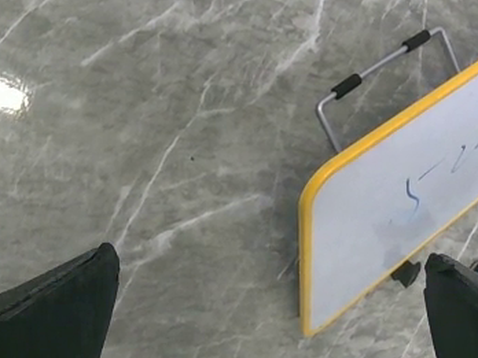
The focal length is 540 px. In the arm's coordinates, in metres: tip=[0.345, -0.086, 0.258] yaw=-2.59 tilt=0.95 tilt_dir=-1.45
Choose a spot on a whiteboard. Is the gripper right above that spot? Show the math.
Whiteboard: at (458, 161)
Where the gripper would land: (99, 208)
Offset right in the image ~ 0.224 m
Offset up in the image ~ 0.035 m
Image right, in the arm's axes = (cos(yaw), sin(yaw)) = (cos(-2.59), sin(-2.59)) = (-0.852, -0.524)
Image up, in the arm's axes = (-sin(yaw), cos(yaw)) = (0.524, -0.852)
Move = offset right * image right + offset up * image up = 0.224 * (-0.852, -0.524) + 0.035 * (0.524, -0.852) = (-0.173, -0.147) m
Goal = tip + move = (0.345, -0.086) + (-0.173, -0.147) = (0.172, -0.233) m
Distance to move = sqrt((-0.173)**2 + (-0.147)**2) = 0.227 m
Lined up (within 0.02 m)? 0.227 >= 0.02, so no
